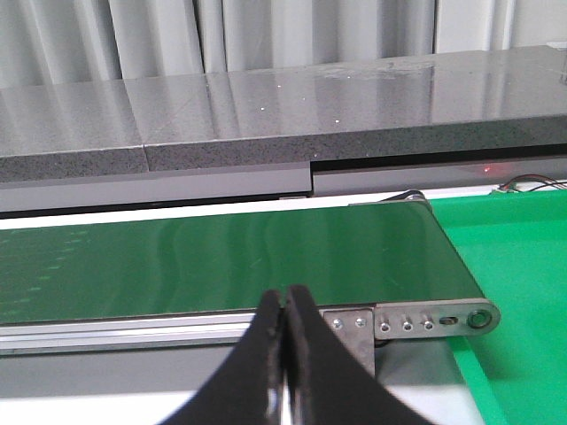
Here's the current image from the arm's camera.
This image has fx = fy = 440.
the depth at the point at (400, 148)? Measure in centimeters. 57.8 cm.
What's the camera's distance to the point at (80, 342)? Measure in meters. 0.312 m.
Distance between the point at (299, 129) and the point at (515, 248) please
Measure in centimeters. 29.9 cm.
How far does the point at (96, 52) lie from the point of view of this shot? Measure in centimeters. 117.1 cm.
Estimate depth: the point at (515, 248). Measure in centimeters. 45.7 cm.
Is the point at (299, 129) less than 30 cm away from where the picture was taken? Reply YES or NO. NO.
